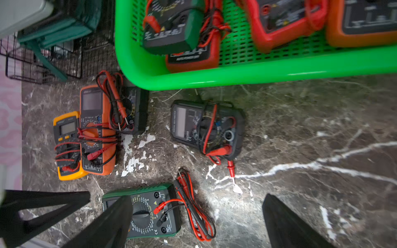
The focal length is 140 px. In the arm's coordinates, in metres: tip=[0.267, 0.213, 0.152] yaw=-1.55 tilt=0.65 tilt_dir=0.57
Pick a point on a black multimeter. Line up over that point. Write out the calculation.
Black multimeter: pixel (205, 128)
Where the gripper would land: (228, 165)
Offset right in the image ≈ -0.026 m
Offset up in the image ≈ 0.053 m
Image right, in the arm's axes = (cos(yaw), sin(yaw)) = (cos(-1.55), sin(-1.55)) = (0.021, -1.000)
Image up, in the arm's axes = (-sin(yaw), cos(yaw)) = (1.000, 0.021)
Move = offset right · image right + offset up · image up = -0.026 · (0.021, -1.000) + 0.053 · (1.000, 0.021) = (0.052, 0.027) m
Goal = tip + move = (0.267, 0.213) + (0.052, 0.027) = (0.319, 0.240) m
Length of the move = √(0.052² + 0.027²) = 0.059 m
Lined up before moving (within 0.02 m)? 0.059 ≥ 0.02, so no
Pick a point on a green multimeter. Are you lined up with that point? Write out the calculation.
Green multimeter: pixel (146, 212)
Where the gripper would land: (228, 165)
Offset right in the image ≈ -0.145 m
Offset up in the image ≈ -0.086 m
Image right, in the arm's axes = (cos(yaw), sin(yaw)) = (cos(-1.55), sin(-1.55)) = (0.021, -1.000)
Image up, in the arm's axes = (-sin(yaw), cos(yaw)) = (1.000, 0.021)
Move = offset right · image right + offset up · image up = -0.145 · (0.021, -1.000) + (-0.086) · (1.000, 0.021) = (-0.089, 0.143) m
Goal = tip + move = (0.267, 0.213) + (-0.089, 0.143) = (0.178, 0.356) m
Length of the move = √((-0.089)² + 0.143²) = 0.168 m
Lined up (within 0.02 m)? 0.168 ≥ 0.02, so no
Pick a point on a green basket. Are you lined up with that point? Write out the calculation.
Green basket: pixel (236, 74)
Where the gripper would land: (228, 165)
Offset right in the image ≈ 0.023 m
Offset up in the image ≈ 0.096 m
Image right, in the arm's axes = (cos(yaw), sin(yaw)) = (cos(-1.55), sin(-1.55)) = (0.021, -1.000)
Image up, in the arm's axes = (-sin(yaw), cos(yaw)) = (1.000, 0.021)
Move = offset right · image right + offset up · image up = 0.023 · (0.021, -1.000) + 0.096 · (1.000, 0.021) = (0.096, -0.021) m
Goal = tip + move = (0.267, 0.213) + (0.096, -0.021) = (0.363, 0.192) m
Length of the move = √(0.096² + (-0.021)²) = 0.098 m
Lined up (within 0.02 m)? 0.098 ≥ 0.02, so no
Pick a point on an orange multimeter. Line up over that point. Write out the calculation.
Orange multimeter: pixel (94, 133)
Where the gripper would land: (228, 165)
Offset right in the image ≈ -0.255 m
Offset up in the image ≈ 0.046 m
Image right, in the arm's axes = (cos(yaw), sin(yaw)) = (cos(-1.55), sin(-1.55)) = (0.021, -1.000)
Image up, in the arm's axes = (-sin(yaw), cos(yaw)) = (1.000, 0.021)
Move = offset right · image right + offset up · image up = -0.255 · (0.021, -1.000) + 0.046 · (1.000, 0.021) = (0.041, 0.256) m
Goal = tip + move = (0.267, 0.213) + (0.041, 0.256) = (0.308, 0.469) m
Length of the move = √(0.041² + 0.256²) = 0.259 m
Lined up before moving (within 0.02 m)? 0.259 ≥ 0.02, so no
